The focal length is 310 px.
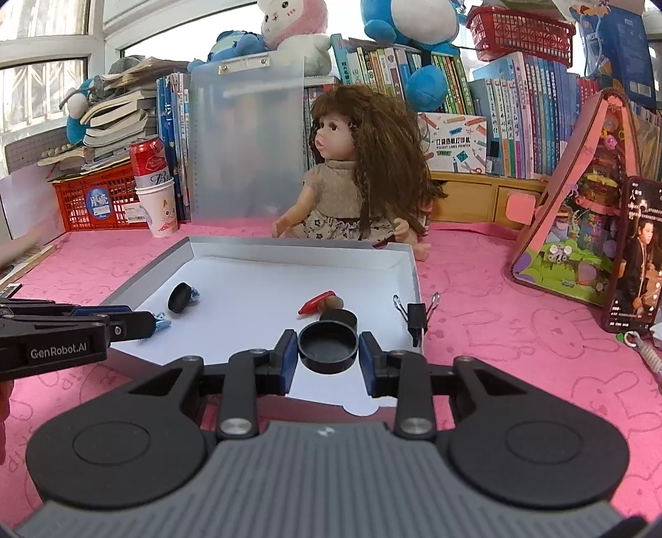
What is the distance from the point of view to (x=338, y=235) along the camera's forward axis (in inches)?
17.42

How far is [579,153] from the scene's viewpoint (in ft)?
0.732

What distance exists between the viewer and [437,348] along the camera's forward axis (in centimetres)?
24.9

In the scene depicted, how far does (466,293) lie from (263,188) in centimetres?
37.5

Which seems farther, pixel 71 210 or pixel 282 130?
pixel 71 210

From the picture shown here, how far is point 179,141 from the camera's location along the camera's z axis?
1.663 feet

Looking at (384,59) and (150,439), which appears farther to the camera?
(384,59)

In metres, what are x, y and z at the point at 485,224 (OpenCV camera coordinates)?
(0.264, -0.066, 0.464)

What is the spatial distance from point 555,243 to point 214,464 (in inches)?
14.83

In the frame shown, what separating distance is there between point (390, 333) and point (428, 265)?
0.147 m

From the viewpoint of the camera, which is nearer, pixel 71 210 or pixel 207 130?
pixel 207 130

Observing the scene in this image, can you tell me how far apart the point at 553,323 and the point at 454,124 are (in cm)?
33.6

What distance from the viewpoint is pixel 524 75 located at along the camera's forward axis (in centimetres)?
37.5

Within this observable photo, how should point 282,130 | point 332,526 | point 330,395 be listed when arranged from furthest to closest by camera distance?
point 282,130 > point 330,395 > point 332,526

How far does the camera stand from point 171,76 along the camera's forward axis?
1.455ft

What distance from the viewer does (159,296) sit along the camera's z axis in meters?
0.327

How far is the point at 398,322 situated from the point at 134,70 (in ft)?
2.048

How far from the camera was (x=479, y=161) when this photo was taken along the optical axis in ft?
1.465

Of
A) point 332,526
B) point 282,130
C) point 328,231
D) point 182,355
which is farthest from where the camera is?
point 282,130

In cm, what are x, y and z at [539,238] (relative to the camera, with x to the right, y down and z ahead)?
(24.2, -2.9, 29.2)

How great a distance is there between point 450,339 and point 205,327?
23.1cm

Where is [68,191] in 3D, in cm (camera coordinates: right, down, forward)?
(-67.1, -18.8, 57.1)

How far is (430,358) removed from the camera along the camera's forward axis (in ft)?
0.782
